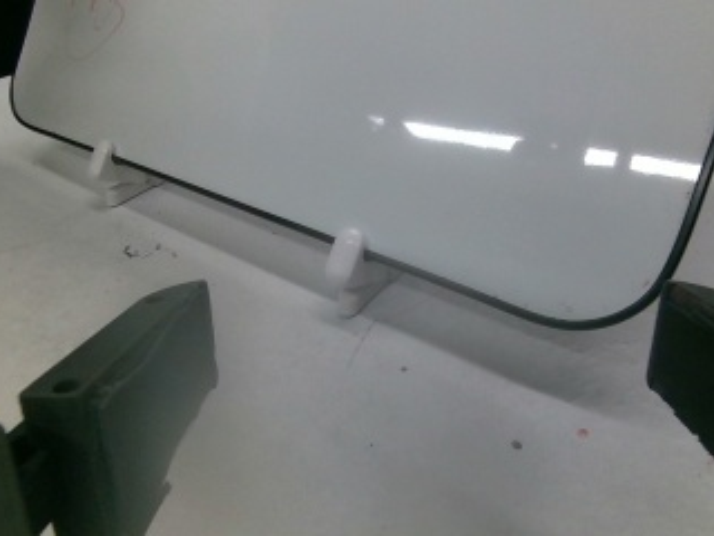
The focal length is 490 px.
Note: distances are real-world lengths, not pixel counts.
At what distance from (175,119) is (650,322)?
232 mm

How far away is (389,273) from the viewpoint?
0.675 feet

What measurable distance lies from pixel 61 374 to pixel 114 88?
0.252 metres

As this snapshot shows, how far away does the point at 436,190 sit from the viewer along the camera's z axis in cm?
17.1

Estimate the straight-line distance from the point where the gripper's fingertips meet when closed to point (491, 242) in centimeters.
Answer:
5.9

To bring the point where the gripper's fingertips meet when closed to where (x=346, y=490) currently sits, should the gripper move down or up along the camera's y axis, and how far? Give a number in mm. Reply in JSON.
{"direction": "down", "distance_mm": 60}

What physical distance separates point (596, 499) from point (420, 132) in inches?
5.13

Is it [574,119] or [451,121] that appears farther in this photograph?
[451,121]

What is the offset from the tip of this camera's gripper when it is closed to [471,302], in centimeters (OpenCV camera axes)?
(3.1, 0.8, 8.5)

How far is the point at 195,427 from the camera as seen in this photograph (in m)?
0.166

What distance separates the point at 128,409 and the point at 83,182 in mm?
287

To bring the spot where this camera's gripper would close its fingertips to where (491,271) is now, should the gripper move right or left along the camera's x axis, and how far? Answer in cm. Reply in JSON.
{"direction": "right", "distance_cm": 2.9}

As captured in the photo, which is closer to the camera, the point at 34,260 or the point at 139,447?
the point at 139,447

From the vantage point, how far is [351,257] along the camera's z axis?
18.2 cm

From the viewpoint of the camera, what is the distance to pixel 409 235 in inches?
6.92

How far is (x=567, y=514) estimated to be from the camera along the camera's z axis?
0.430 ft

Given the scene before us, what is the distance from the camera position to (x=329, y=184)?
0.194 meters

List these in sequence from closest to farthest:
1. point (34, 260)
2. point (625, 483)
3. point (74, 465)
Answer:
point (74, 465) → point (625, 483) → point (34, 260)

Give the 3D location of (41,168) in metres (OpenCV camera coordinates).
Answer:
(-0.206, -0.065, 0.329)

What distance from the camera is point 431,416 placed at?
160 mm

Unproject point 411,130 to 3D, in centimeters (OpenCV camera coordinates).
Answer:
(2.0, -5.0, 17.7)

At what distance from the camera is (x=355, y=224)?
7.37 inches

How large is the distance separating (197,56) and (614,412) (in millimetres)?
236

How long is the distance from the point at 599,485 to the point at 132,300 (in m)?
0.193

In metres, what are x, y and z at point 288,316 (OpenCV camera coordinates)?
(-0.028, 0.020, 0.202)

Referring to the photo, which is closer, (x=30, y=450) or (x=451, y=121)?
(x=30, y=450)

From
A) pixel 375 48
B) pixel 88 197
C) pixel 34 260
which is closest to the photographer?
pixel 375 48
